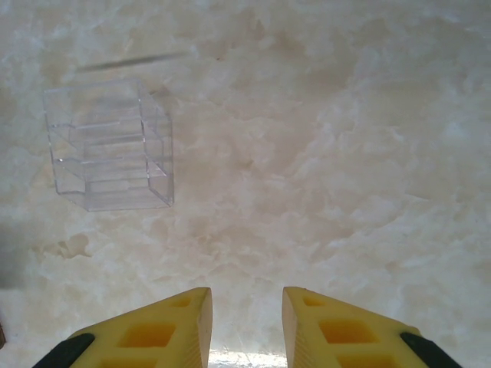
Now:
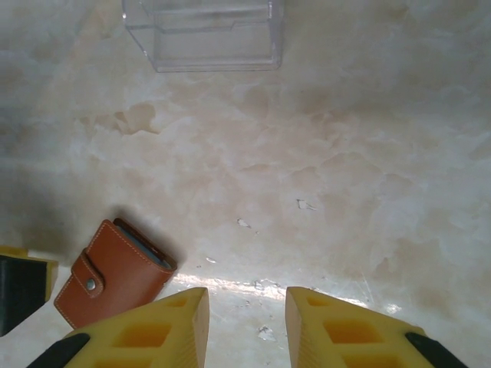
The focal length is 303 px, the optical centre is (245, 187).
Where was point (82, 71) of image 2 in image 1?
[34, 212]
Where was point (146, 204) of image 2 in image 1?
[83, 313]
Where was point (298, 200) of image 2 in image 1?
hidden
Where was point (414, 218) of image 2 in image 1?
[278, 310]
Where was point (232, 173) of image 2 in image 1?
[146, 284]
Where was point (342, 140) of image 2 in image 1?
[221, 255]
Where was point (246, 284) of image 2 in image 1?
out of view
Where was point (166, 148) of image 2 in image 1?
[97, 267]
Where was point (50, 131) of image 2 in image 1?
[9, 258]
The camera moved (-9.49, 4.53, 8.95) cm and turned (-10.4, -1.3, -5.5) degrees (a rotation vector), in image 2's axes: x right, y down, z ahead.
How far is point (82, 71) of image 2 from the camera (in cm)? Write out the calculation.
Match in image 1: (34, 212)
Lens distortion: small
With the camera's turn undone = (34, 212) rotated by (10.4, 1.3, 5.5) degrees = (44, 137)
Shift in y = 137 - 71 = 66 px
Pixels from centre = 137 - 187 = -50 px
Depth = (focal length * move down - pixels from centre * move ahead) / shift = (303 * 4.53 - (-50) * 8.95) / 66 = (1372.59 - (-447.5)) / 66 = 1820.09 / 66 = 27.6 cm
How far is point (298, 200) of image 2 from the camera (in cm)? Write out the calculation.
Match in image 1: hidden, so can't triangulate
Depth ~ 23.9 cm
